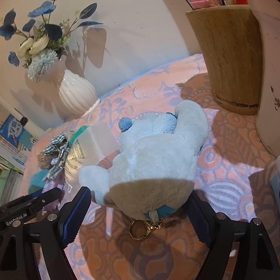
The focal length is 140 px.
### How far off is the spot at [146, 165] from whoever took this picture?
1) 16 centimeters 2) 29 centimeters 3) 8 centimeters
3

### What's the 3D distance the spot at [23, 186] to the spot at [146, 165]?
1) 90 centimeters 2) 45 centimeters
2

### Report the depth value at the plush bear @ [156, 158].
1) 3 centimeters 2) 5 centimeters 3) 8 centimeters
3

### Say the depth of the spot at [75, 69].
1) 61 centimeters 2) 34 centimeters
2

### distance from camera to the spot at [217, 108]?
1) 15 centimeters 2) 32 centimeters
1

